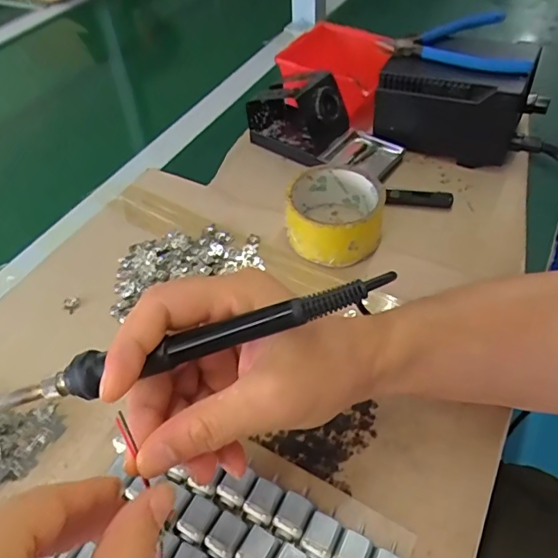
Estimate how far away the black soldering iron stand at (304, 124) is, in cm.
53.7
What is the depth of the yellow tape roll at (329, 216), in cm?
44.1
